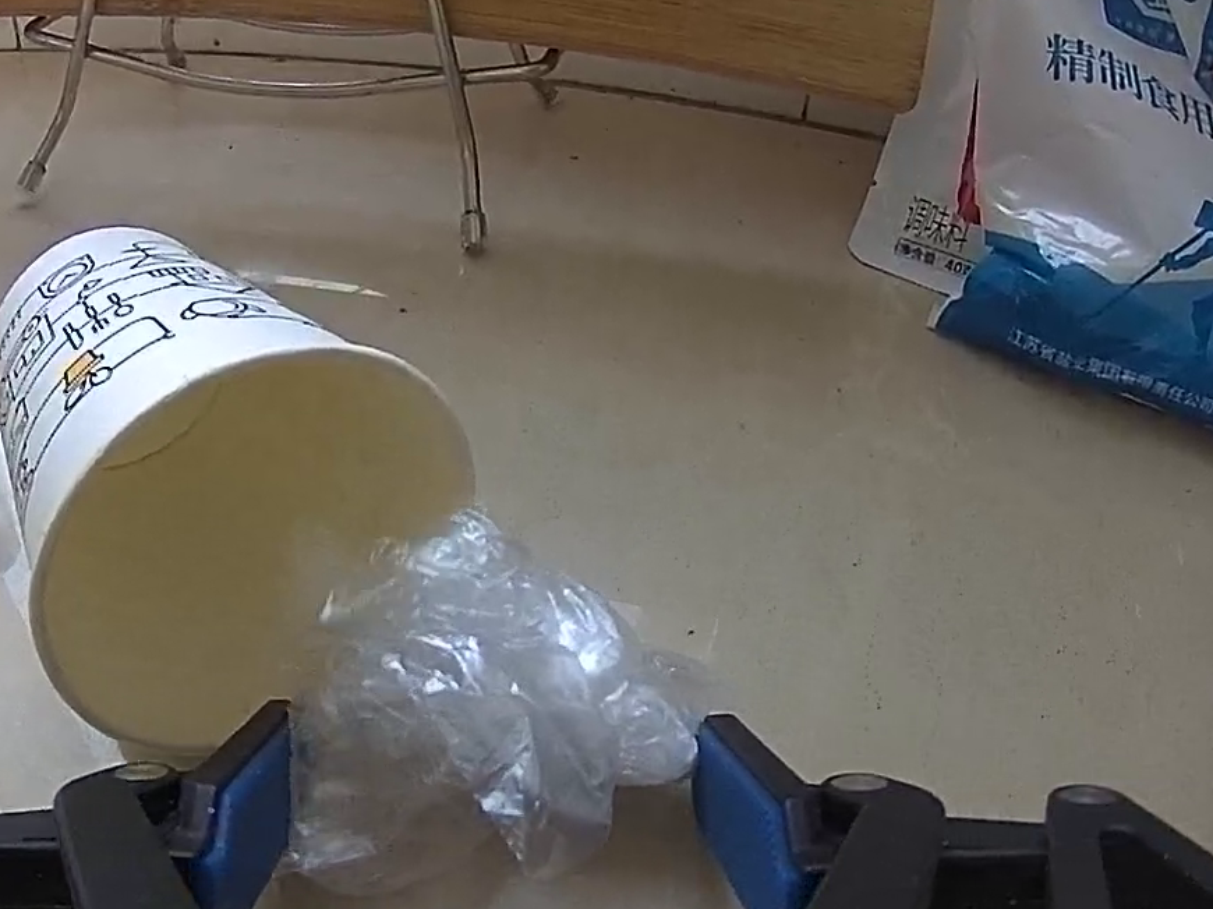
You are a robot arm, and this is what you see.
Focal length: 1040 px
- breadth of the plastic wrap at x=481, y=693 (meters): 0.044
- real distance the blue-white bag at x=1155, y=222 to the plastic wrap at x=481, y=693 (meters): 0.212
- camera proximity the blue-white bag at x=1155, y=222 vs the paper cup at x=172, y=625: paper cup
